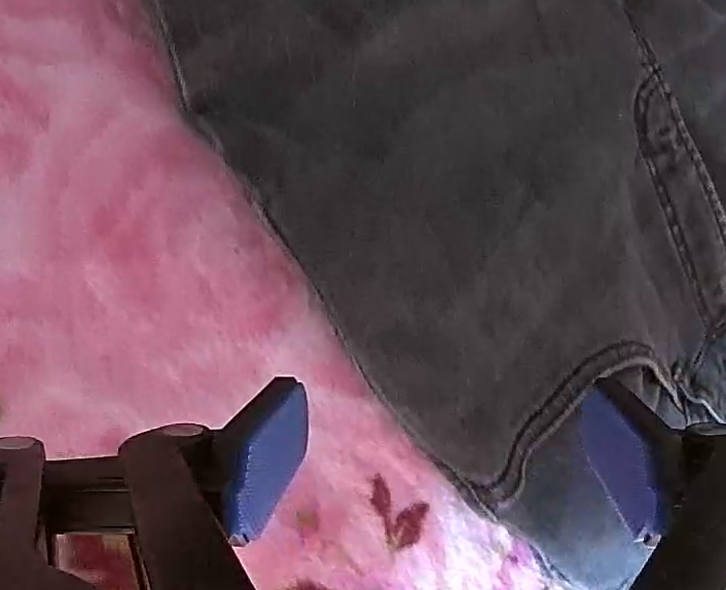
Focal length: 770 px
Where along the depth axis is the point at (591, 14), counting from the camera?
Answer: 13.2 inches
Where along the depth axis is the point at (545, 477), counting from the camera?
Answer: 11.1 inches
Where along the depth axis is the point at (548, 252), counting from the camera?
Answer: 12.0 inches
Where along the depth axis is the point at (403, 11), counting from the camera?
Answer: 11.0 inches
Where along the depth axis is the point at (656, 444), counting from the camera?
Answer: 3.8 inches
Where along the depth axis is the point at (725, 585), counting from the camera?
Answer: 2.5 inches
At what distance from the camera does the point at (327, 247) appear?
Answer: 10.0 inches
